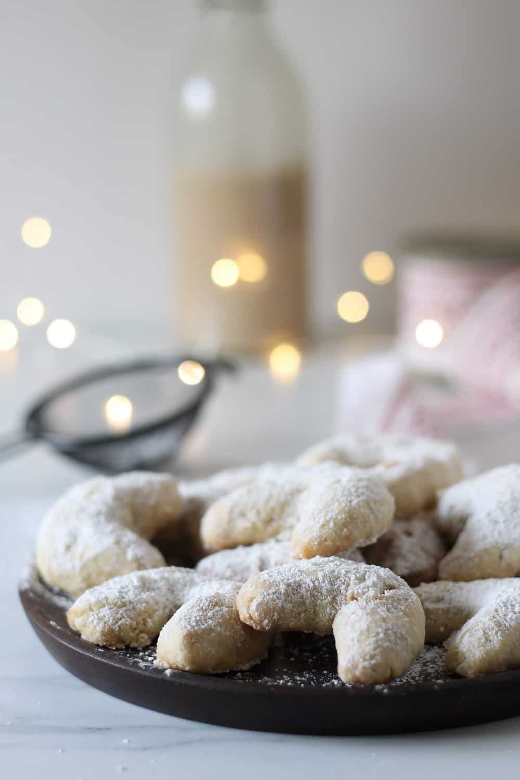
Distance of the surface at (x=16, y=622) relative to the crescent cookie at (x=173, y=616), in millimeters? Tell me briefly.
Straight line: 94 mm.
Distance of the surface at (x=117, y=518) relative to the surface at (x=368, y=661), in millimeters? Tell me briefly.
Straight line: 126 mm.
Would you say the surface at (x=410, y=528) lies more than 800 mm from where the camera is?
No.
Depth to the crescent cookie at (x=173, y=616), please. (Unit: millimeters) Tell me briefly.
433 mm, roughly.
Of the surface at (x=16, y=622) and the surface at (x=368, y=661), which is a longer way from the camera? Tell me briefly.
The surface at (x=16, y=622) is more distant.
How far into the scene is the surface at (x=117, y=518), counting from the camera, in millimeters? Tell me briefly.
Roughly 500 mm from the viewpoint.
